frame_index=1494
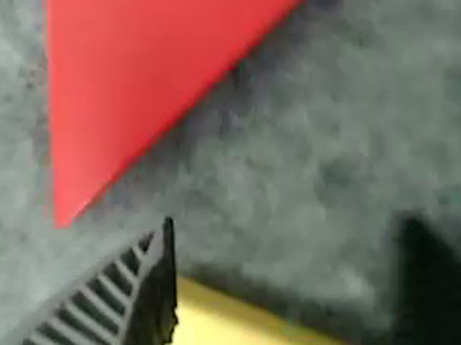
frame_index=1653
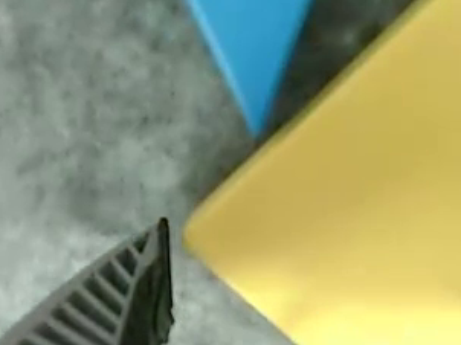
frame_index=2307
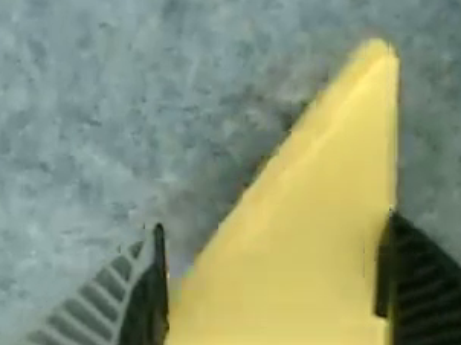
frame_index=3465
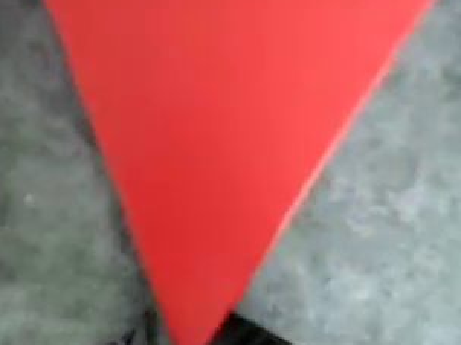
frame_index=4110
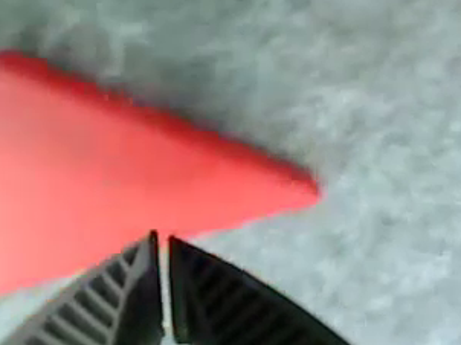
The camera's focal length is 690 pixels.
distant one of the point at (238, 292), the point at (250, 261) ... the point at (250, 261)
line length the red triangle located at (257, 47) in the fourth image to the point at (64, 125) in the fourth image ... 3.2 centimeters
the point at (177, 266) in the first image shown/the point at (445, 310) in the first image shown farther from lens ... the point at (177, 266) in the first image shown
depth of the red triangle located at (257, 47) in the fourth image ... 8.5 centimeters
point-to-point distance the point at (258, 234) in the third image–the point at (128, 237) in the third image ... 2.4 centimeters
